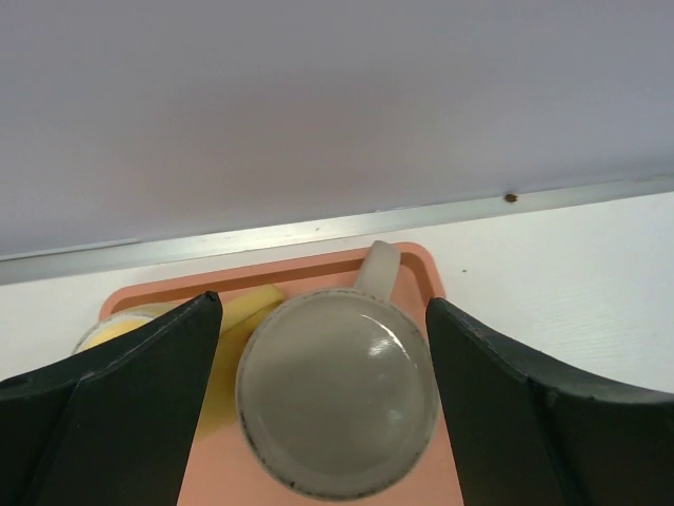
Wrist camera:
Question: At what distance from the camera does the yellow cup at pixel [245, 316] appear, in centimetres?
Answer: roughly 23.4 cm

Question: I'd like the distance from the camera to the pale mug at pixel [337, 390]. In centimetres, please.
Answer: roughly 15.5 cm

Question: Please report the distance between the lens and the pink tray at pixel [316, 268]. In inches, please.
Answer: roughly 11.3 in

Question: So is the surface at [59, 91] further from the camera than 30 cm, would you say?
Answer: no

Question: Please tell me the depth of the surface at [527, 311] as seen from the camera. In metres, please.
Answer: roughly 0.316 m

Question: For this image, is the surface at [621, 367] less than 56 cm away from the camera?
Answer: yes

